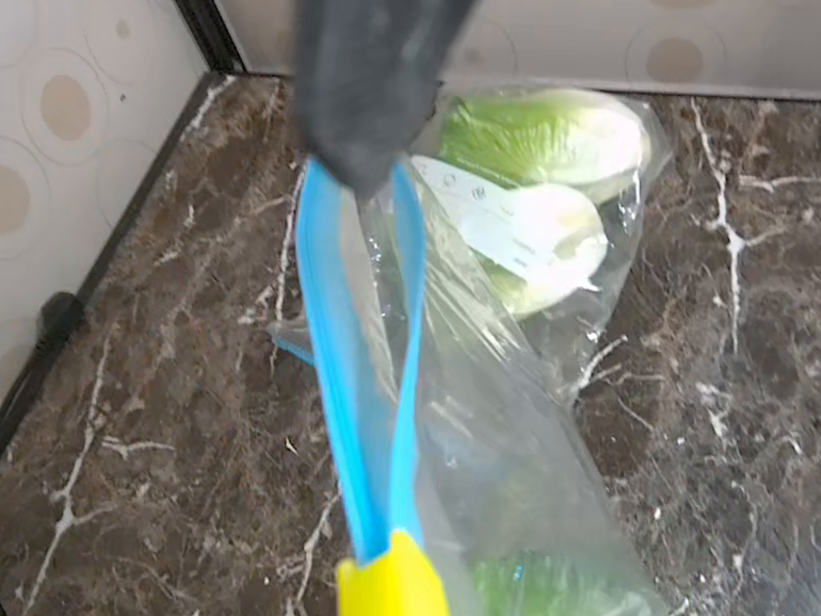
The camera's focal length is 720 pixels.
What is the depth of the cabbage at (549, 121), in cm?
60.1
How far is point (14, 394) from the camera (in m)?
0.676
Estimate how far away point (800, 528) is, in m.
0.493
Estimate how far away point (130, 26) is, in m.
0.774
